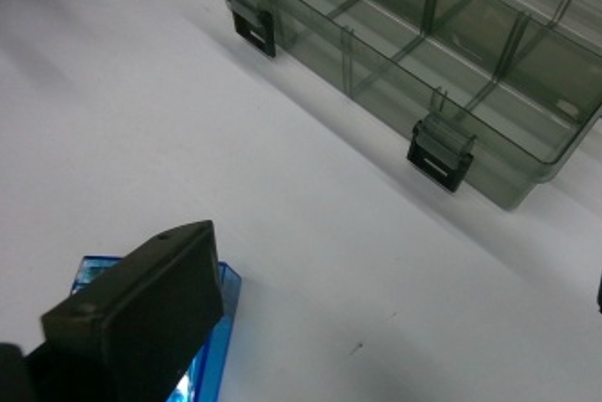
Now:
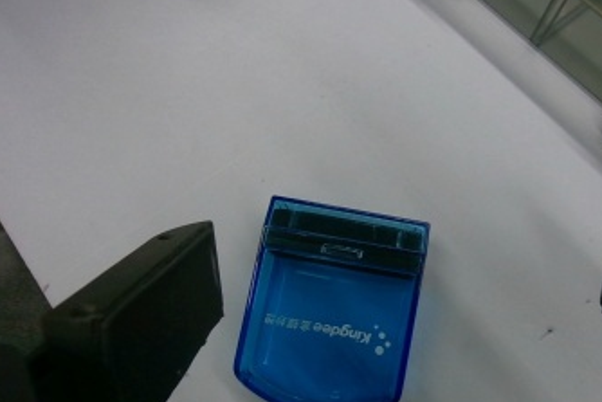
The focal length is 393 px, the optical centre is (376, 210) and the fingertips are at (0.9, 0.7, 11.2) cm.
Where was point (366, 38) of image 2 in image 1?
[203, 107]
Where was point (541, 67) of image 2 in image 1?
[357, 115]
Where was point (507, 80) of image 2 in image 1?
[327, 129]
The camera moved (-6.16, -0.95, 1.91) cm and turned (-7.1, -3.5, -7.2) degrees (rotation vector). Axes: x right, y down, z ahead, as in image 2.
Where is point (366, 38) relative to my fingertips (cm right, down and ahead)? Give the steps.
Match in image 1: (203, 107)
Lens distortion: small
With the camera's turn undone = (203, 107) rotated by (7.1, 3.5, 7.2) degrees = (241, 36)
Parallax in x = 241 − 366 = -125 px
Pixels from centre = 241 − 376 = -135 px
Depth = (focal length × move right − pixels from centre × move ahead) ÷ parallax = (393 × (-6.16) − (-135) × 1.91) ÷ (-125) = (-2420.88 − (-257.85)) ÷ (-125) = -2163.03 ÷ (-125) = 17.3 cm
Right of the camera = (x − centre x) × depth ÷ focal length = (366 − 376) × 17.3 ÷ 393 = -0.4 cm
Down from the camera = (y − centre y) × depth ÷ focal length = (38 − 210) × 17.3 ÷ 393 = -7.6 cm
Offset = (right, down, depth) − fingertips = (-0.4, -7.6, 17.3) − (0.9, 0.7, 11.2) = (-1.3, -8.3, 6.1) cm
Between the fingers? no
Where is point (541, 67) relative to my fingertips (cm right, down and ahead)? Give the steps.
Match in image 1: (357, 115)
Lens distortion: small
With the camera's turn undone = (357, 115) rotated by (7.1, 3.5, 7.2) degrees = (396, 62)
Parallax in x = 396 − 541 = -145 px
Pixels from centre = 396 − 376 = 20 px
Depth = (focal length × move right − pixels from centre × move ahead) ÷ parallax = (393 × (-6.16) − 20 × 1.91) ÷ (-145) = (-2420.88 − 38.2) ÷ (-145) = -2459.08 ÷ (-145) = 17.0 cm
Right of the camera = (x − centre x) × depth ÷ focal length = (541 − 376) × 17.0 ÷ 393 = 7.1 cm
Down from the camera = (y − centre y) × depth ÷ focal length = (67 − 210) × 17.0 ÷ 393 = -6.2 cm
Offset = (right, down, depth) − fingertips = (7.1, -6.2, 17.0) − (0.9, 0.7, 11.2) = (6.2, -6.9, 5.8) cm
Between the fingers? no
